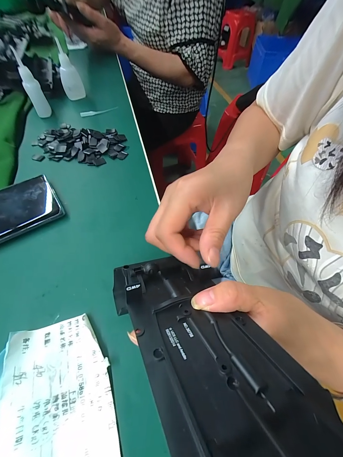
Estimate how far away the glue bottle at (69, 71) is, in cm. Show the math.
Edge pixels: (54, 37), (78, 100)
True size ≈ 11.9 cm
Apparent size = sqrt((78 - 54)^2 + (100 - 37)^2) = 67 px
Focal length ≈ 200 px
Distance = focal length * true size / apparent size = 200 * 11.9 / 67 = 35.5 cm
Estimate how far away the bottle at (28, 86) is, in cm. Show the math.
Edge pixels: (11, 45), (47, 118)
True size ≈ 12.6 cm
Apparent size = sqrt((47 - 11)^2 + (118 - 45)^2) = 81 px
Distance = focal length * true size / apparent size = 200 * 12.6 / 81 = 31.1 cm
